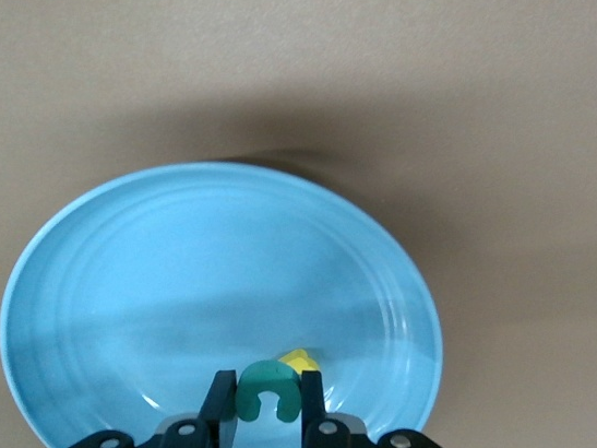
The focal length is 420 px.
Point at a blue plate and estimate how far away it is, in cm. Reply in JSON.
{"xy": [179, 273], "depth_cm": 19.4}
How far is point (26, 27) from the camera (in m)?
0.161
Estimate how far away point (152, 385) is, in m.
0.216
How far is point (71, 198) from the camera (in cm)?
18.5
